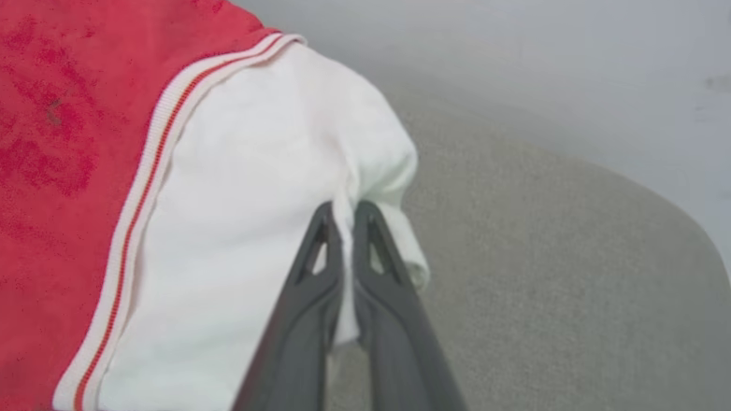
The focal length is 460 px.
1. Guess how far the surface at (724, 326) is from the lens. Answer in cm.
About 34.9 cm.
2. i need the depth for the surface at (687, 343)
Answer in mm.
I'd say 332 mm.
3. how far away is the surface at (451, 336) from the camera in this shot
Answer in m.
The camera is 0.292 m from the surface at (451, 336).
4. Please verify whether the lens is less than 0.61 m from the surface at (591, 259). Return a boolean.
true
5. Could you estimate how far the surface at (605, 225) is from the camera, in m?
Looks like 0.374 m.
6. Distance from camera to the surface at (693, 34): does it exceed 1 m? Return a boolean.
false
